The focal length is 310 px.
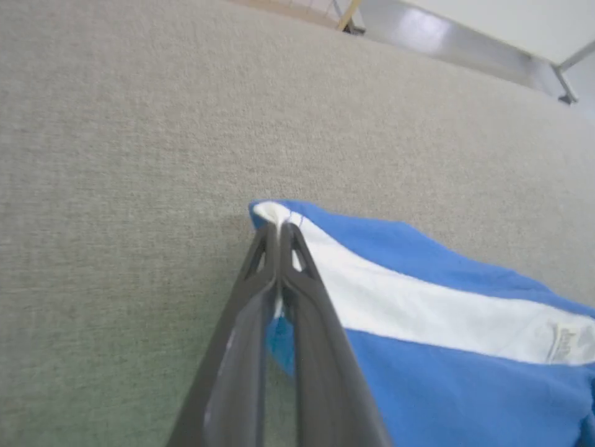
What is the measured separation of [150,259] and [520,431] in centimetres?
21.8

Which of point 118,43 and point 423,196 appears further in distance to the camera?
point 423,196

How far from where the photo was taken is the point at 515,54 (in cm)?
125.1

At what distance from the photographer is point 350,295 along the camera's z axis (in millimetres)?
159

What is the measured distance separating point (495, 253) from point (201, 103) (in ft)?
0.743

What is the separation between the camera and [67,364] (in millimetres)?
105

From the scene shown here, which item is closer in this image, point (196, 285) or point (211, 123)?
point (196, 285)

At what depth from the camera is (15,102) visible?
0.124m

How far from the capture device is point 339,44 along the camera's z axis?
0.828 ft

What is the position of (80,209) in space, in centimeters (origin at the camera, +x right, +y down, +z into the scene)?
(-9.4, -0.6, 12.2)

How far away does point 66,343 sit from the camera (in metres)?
0.106

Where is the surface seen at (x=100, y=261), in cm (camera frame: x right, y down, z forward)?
(-8.2, 1.6, 12.0)

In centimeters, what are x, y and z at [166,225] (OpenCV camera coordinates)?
(-6.1, 0.1, 13.6)

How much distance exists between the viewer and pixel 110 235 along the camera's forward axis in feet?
0.407

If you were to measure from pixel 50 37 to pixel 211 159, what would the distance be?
0.109 m

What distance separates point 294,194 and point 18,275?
13.0cm

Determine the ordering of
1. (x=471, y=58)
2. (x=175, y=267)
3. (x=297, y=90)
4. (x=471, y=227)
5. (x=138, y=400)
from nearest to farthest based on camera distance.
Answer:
(x=138, y=400), (x=175, y=267), (x=297, y=90), (x=471, y=227), (x=471, y=58)

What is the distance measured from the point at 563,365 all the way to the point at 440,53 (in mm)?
1120

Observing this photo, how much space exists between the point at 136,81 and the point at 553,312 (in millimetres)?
299

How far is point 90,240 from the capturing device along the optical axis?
120 millimetres

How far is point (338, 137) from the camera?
0.672ft

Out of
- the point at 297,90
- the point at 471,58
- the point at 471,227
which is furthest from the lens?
the point at 471,58
